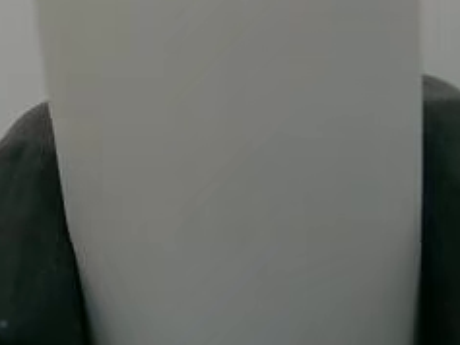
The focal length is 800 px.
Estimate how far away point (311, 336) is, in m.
0.065
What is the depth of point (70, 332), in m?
0.065
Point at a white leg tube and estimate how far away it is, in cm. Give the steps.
Pixel: (197, 140)
Endpoints: (45, 54), (418, 47)
Span in pixels = √((418 − 45)² + (54 − 47)²) = 373 px
True span ≈ 3.1 cm
Depth = focal length × true span ÷ span in pixels = 800 × 3.1 ÷ 373 = 6.6 cm
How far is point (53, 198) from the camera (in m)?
0.070
